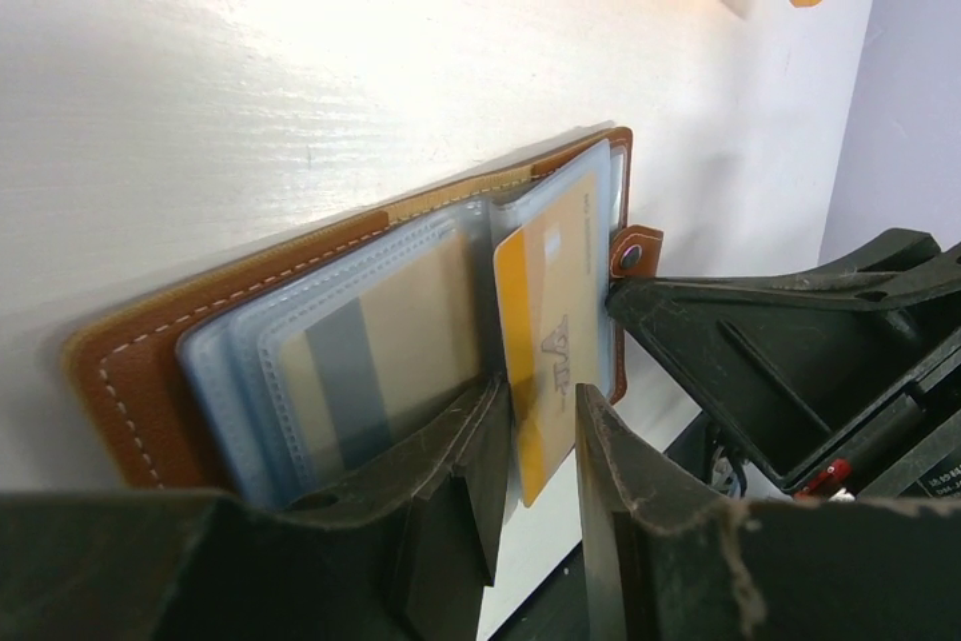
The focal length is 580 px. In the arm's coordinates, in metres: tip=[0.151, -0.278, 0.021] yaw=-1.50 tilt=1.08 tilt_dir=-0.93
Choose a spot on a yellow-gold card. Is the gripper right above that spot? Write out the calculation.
Yellow-gold card: pixel (549, 353)
Going straight down, the gripper lands at: (522, 386)
Error right in the picture ≈ 0.014 m
Error up in the picture ≈ 0.004 m
Picture right, in the arm's axes = (cos(yaw), sin(yaw)) = (cos(-1.50), sin(-1.50)) = (0.071, -0.997)
Picture up, in the arm's axes = (-sin(yaw), cos(yaw)) = (0.997, 0.071)
Move = error right · picture right + error up · picture up = 0.014 · (0.071, -0.997) + 0.004 · (0.997, 0.071) = (0.005, -0.014) m
Target = tip + move = (0.151, -0.278) + (0.005, -0.014) = (0.156, -0.292) m
Length of the move = √(0.005² + (-0.014)²) = 0.015 m
Lined up (within 0.02 m)? 0.015 < 0.02, so yes
